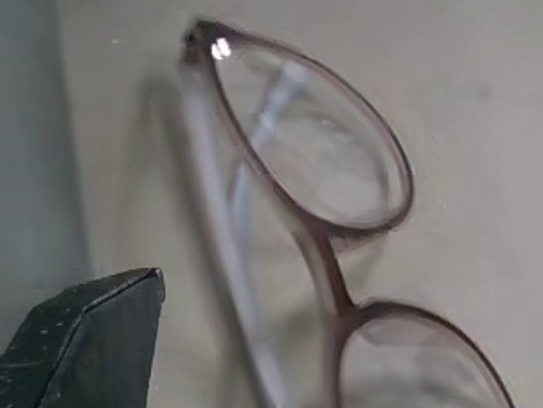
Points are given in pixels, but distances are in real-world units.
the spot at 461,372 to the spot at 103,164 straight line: 0.08 meters
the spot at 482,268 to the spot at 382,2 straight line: 0.08 meters
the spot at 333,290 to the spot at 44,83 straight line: 0.07 meters
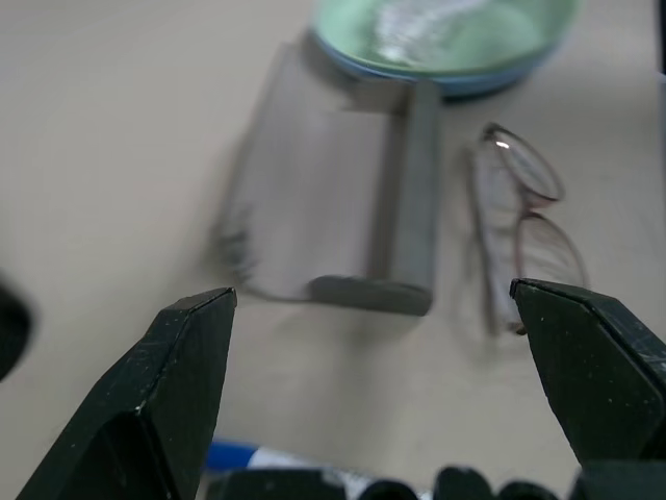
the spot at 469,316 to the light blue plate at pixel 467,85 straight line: 0.13 meters
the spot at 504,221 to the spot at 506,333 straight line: 0.05 meters
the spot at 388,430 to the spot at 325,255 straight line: 0.08 meters
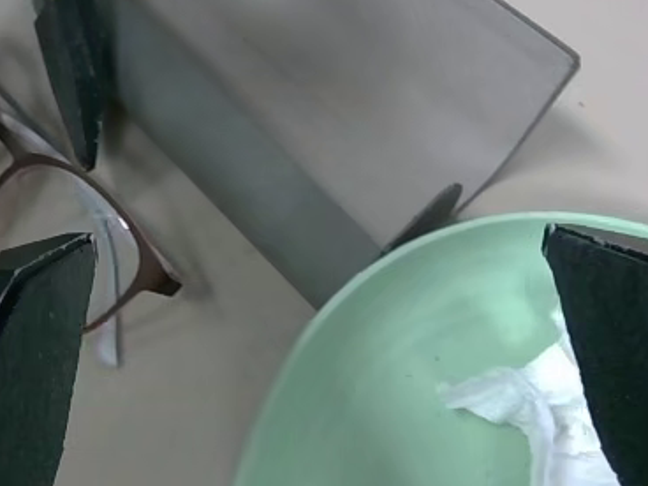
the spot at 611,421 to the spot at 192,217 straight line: 0.12 meters
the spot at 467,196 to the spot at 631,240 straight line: 0.10 meters
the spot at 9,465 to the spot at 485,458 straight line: 0.13 meters
